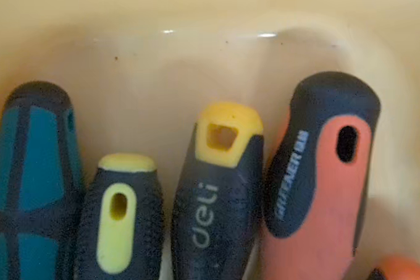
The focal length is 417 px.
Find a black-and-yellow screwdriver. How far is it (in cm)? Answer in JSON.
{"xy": [215, 227], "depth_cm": 11.9}
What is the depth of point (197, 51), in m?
0.148
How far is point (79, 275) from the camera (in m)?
0.120
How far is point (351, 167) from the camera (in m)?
0.116
